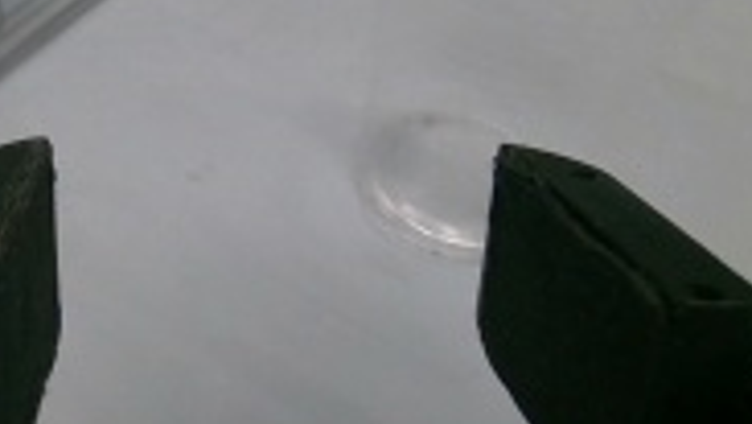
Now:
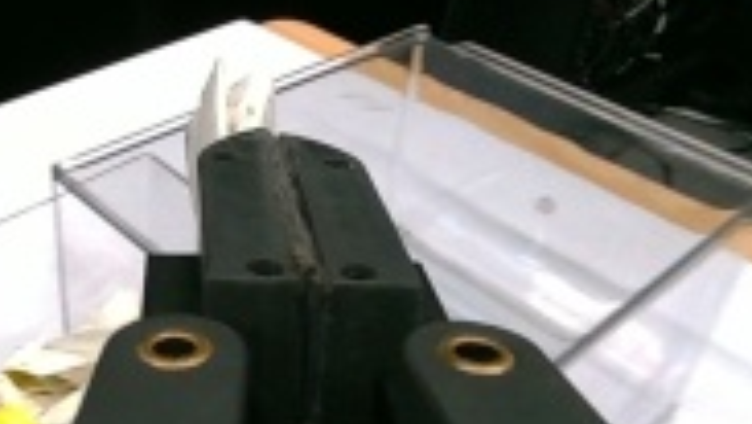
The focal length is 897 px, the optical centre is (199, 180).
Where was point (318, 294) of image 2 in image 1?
on the gripper
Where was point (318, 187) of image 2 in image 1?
moved
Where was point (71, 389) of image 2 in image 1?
out of view
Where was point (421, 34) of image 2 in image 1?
out of view
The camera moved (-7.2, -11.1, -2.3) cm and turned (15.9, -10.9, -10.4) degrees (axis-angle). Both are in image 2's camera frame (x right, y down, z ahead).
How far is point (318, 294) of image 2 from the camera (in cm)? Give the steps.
Match in image 1: it moves with the camera, so can't triangulate
Depth ≈ 8.3 cm
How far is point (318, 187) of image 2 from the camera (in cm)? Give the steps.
Match in image 1: it moved, so can't triangulate
Depth ≈ 10.6 cm
